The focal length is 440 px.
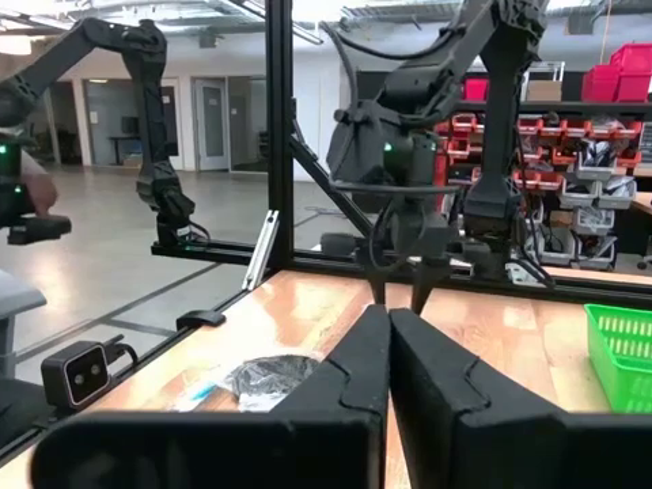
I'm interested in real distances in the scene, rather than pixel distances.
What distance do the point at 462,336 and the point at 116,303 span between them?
256.6cm

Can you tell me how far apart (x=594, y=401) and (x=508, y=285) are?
10.88 inches

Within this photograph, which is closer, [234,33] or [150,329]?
[150,329]

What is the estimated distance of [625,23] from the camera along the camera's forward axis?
3.94 meters

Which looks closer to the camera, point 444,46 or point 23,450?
point 23,450

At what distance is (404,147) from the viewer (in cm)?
41.9

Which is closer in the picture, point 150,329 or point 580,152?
point 580,152

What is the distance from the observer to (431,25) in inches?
181.63

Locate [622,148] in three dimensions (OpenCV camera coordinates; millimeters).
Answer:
(1350, -436, 1919)

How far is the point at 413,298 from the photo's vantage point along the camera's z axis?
19.40 inches

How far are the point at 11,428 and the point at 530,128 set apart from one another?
2176mm

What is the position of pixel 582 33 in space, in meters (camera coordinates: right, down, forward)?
(2.512, -2.073, 4.155)

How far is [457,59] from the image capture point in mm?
469

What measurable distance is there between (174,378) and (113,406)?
63 mm

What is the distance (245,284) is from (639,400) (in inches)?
20.73

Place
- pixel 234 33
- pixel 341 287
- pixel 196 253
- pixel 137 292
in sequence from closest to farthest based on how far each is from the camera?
pixel 341 287 < pixel 196 253 < pixel 137 292 < pixel 234 33

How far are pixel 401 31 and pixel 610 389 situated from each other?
491.8cm

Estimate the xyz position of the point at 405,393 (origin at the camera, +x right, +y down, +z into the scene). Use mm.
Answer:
(15, 28, 82)

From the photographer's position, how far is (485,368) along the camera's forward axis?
0.228 ft

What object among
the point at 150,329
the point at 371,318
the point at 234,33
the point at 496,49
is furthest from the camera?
the point at 234,33

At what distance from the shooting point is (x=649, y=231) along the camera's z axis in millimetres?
3319

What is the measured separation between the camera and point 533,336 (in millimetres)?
541

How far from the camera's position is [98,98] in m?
4.86
